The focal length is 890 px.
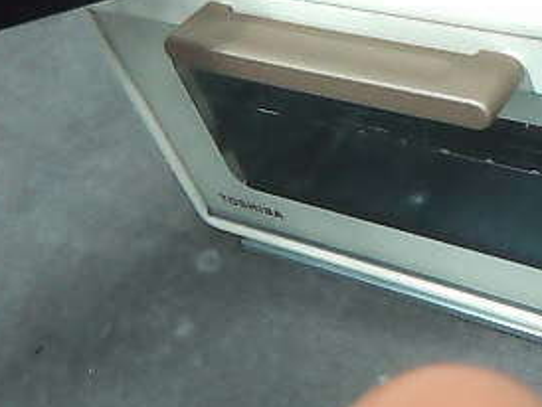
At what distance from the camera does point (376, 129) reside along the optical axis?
46.1 cm

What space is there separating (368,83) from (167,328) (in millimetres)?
251

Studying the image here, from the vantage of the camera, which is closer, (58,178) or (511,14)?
(511,14)

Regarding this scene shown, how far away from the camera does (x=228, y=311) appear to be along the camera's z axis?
497mm

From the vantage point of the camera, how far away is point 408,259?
42.7 cm

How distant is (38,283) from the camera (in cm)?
55.6

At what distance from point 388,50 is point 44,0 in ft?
0.35

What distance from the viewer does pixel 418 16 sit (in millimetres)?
294

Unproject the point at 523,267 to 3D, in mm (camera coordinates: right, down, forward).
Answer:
(108, 28, 375)

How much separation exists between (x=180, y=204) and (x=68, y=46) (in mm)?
216

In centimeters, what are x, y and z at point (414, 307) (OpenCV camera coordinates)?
(7.4, 5.4, 45.9)

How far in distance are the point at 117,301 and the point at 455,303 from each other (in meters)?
0.20

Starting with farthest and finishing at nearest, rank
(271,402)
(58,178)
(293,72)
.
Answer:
(58,178) → (271,402) → (293,72)

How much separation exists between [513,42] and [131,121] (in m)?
0.40

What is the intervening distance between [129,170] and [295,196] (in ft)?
0.60

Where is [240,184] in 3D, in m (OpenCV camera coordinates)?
(-0.015, -0.009, 0.463)

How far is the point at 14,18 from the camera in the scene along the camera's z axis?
0.975ft

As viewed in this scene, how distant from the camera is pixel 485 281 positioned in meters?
0.40

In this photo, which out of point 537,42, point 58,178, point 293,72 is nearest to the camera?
point 537,42

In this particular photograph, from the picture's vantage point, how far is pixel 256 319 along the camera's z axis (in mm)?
487

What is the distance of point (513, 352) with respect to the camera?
0.42 m

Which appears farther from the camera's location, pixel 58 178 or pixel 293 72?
pixel 58 178

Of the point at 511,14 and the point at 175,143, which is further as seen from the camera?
the point at 175,143
